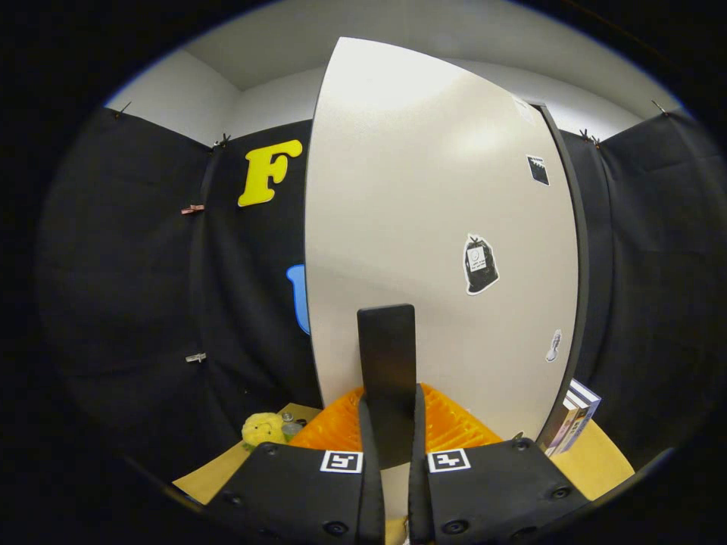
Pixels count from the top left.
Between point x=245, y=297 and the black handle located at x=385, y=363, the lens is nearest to the black handle located at x=385, y=363.
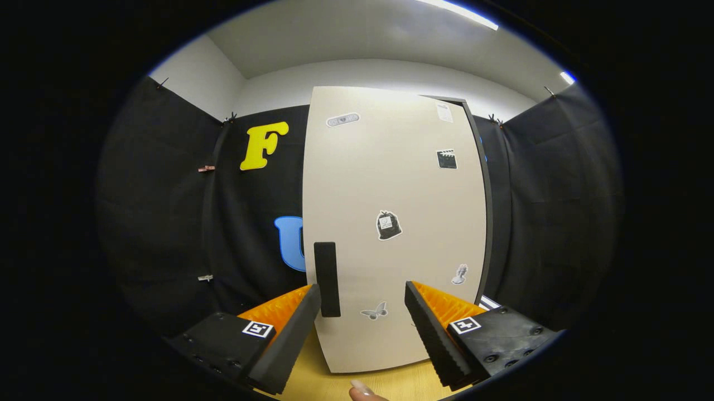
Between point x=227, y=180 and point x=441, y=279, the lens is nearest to point x=441, y=279.
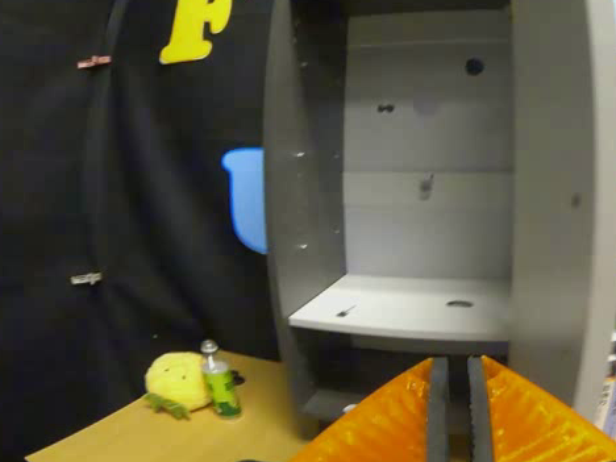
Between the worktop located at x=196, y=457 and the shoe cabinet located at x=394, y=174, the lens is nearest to the worktop.
